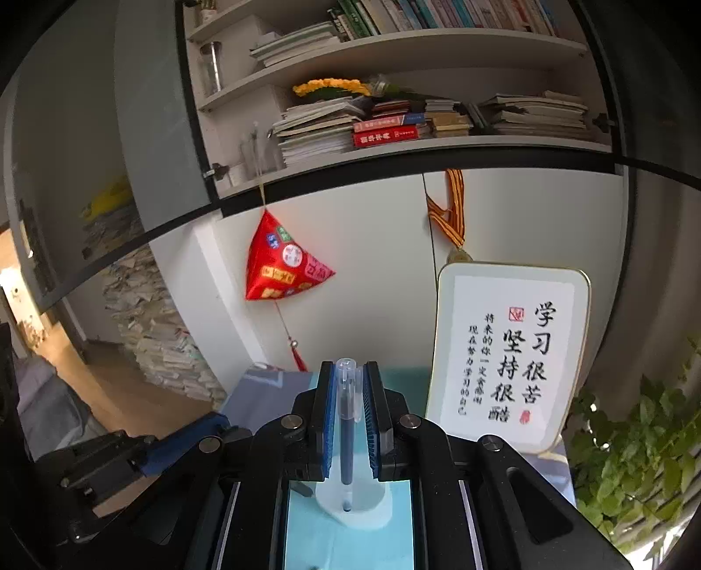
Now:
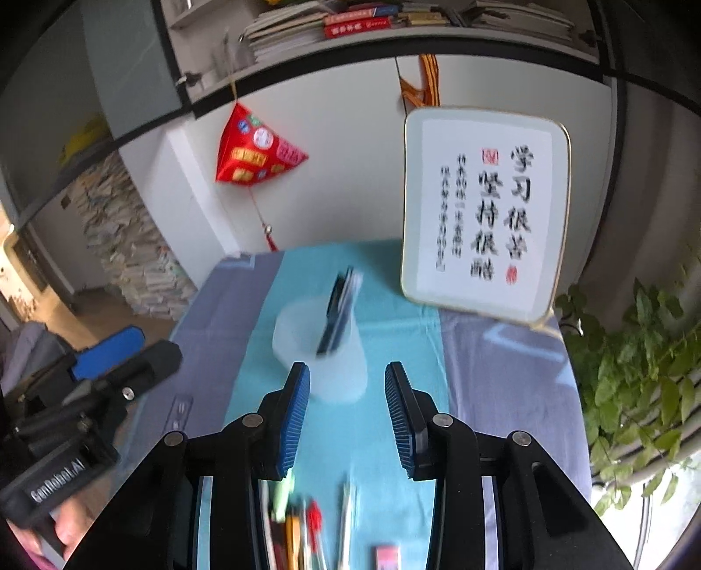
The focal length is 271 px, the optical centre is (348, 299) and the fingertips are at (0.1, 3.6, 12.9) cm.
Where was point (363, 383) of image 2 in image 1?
[389, 514]
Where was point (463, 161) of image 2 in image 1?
[491, 320]
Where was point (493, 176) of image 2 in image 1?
[517, 333]
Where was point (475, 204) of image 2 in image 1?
[498, 360]
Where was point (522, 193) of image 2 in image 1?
[541, 347]
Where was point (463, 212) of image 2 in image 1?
[487, 367]
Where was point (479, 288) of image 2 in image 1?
[495, 428]
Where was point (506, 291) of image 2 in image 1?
[519, 429]
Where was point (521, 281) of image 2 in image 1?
[533, 421]
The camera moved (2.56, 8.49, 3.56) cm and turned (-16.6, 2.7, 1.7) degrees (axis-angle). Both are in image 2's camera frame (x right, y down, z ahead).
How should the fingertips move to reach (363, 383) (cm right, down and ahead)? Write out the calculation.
Same point in image 1: (389, 514)
Lens distortion: too large to triangulate
Depth ≈ 26.0 cm
Right of the camera ≈ 1.5 cm
Down from the camera ≈ 8.3 cm
From the fingertips = (right, down, depth) - fingertips = (1.5, 8.3, 26.0) - (0.1, 3.6, 12.9) = (1.4, 4.7, 13.1) cm
Between the fingers? no
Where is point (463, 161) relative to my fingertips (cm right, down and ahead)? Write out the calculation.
Same point in image 1: (491, 320)
Lens distortion: too large to triangulate
Depth ≈ 24.4 cm
Right of the camera ≈ 12.4 cm
Down from the camera ≈ -14.8 cm
From the fingertips = (right, down, depth) - fingertips = (12.4, -14.8, 24.4) - (0.1, 3.6, 12.9) = (12.3, -18.4, 11.5) cm
Between the fingers? no
